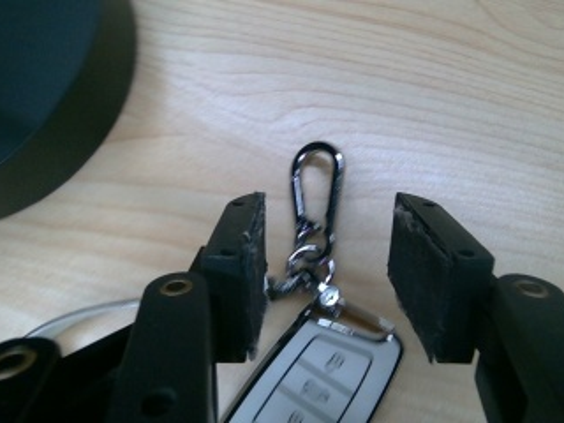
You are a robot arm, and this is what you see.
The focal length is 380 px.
the key fob seen at (x=321, y=371) depth from viewpoint:
123 mm.
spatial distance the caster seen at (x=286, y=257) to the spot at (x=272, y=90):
Not in view.
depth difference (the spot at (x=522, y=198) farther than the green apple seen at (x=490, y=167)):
Not in view.
